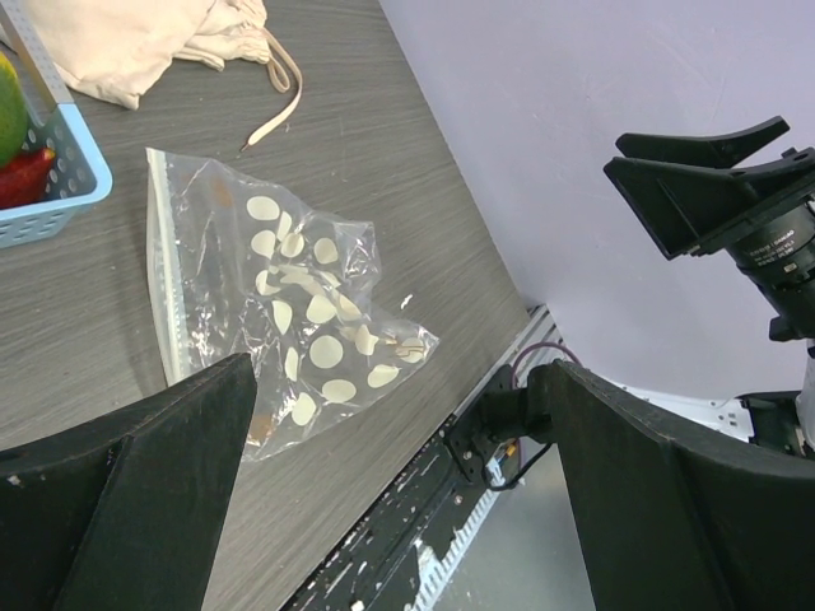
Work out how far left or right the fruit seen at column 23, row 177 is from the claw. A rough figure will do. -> left by 24 cm
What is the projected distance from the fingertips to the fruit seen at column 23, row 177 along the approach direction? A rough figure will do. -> 18 cm
